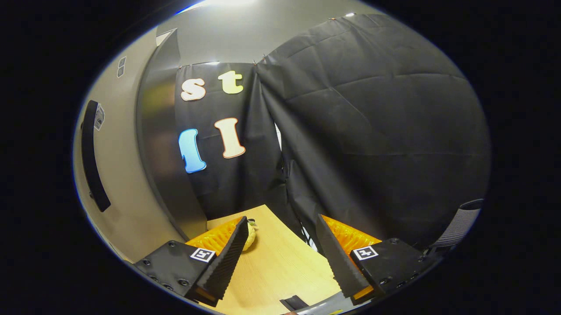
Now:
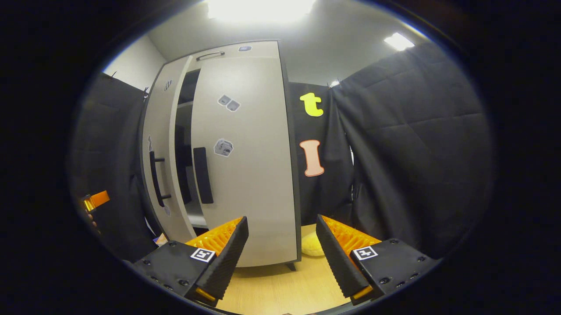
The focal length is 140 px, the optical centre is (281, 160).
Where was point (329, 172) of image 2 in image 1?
[252, 151]
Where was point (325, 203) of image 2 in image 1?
[254, 186]
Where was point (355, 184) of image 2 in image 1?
[285, 161]
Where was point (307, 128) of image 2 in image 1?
[223, 106]
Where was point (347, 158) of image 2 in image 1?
[272, 133]
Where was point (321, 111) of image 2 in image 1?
[240, 87]
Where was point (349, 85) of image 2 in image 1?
[272, 58]
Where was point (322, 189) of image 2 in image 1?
[247, 171]
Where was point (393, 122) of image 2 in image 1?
[316, 86]
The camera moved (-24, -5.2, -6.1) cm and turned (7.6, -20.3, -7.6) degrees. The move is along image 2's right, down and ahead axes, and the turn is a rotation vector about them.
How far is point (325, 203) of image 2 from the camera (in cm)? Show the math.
Match in image 1: (254, 186)
Lens distortion: too large to triangulate
Depth: about 106.4 cm
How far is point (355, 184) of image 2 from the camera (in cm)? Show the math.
Match in image 1: (285, 161)
Lens distortion: too large to triangulate
Depth: about 103.6 cm
